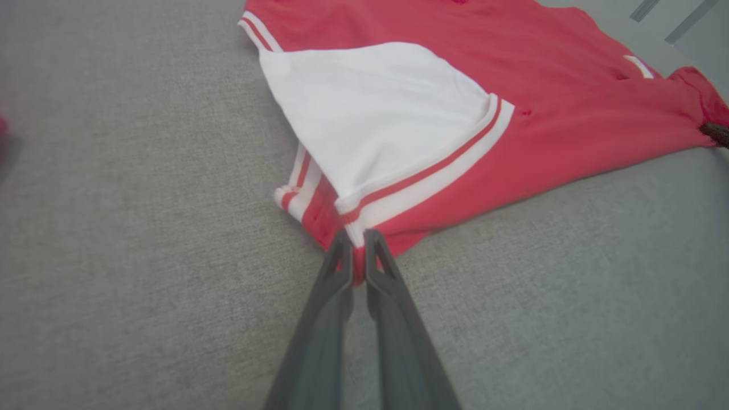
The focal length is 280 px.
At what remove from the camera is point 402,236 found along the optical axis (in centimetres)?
13.1

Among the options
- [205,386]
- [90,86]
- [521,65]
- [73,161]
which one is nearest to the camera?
[205,386]

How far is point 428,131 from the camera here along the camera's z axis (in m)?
0.153

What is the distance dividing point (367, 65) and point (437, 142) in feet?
0.222

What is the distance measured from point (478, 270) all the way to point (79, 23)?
288 mm

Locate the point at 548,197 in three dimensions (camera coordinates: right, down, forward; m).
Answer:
(0.115, -0.014, 0.175)

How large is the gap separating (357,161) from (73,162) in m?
0.127

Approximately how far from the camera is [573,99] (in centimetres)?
20.4

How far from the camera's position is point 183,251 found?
11.1cm

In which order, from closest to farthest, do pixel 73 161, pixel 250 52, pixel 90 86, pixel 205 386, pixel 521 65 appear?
1. pixel 205 386
2. pixel 73 161
3. pixel 90 86
4. pixel 250 52
5. pixel 521 65

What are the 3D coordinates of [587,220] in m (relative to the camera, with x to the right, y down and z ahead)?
(0.142, 0.000, 0.175)

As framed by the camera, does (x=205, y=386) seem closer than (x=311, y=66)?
Yes

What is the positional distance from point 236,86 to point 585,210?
0.755ft

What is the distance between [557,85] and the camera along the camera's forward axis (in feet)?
0.717

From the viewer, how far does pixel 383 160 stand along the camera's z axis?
0.136 meters

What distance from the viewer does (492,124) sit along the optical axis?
16.7 centimetres

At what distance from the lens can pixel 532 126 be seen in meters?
0.179

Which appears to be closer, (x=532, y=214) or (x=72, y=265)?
(x=72, y=265)

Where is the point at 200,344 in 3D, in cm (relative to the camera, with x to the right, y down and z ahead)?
(-6.0, 4.5, 9.9)

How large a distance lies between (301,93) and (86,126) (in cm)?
10.5

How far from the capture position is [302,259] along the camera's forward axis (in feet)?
0.396

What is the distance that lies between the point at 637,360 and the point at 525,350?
3.01 inches

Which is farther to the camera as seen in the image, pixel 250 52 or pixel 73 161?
pixel 250 52
